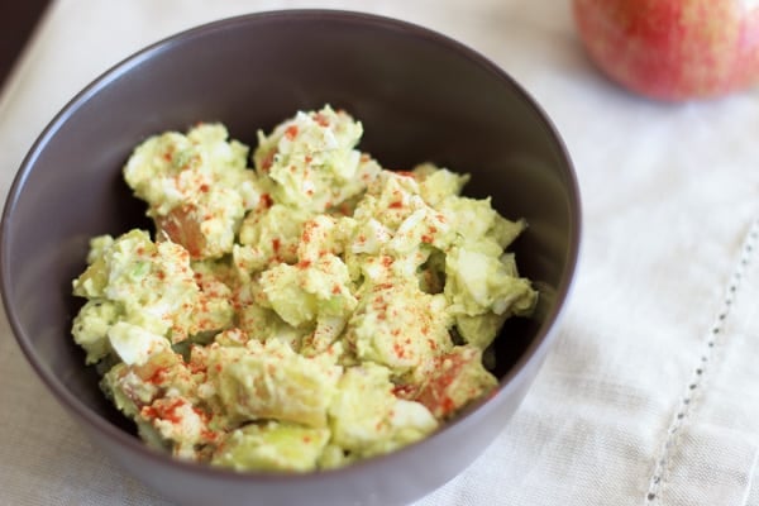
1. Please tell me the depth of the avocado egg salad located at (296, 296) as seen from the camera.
33.2 cm.
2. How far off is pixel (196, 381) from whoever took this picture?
32.5 cm.
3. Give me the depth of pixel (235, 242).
35.8 cm.
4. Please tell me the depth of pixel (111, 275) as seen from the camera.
33.5 cm.
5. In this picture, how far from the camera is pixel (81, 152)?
35.6 cm.
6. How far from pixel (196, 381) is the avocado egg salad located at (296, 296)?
3.1 cm.
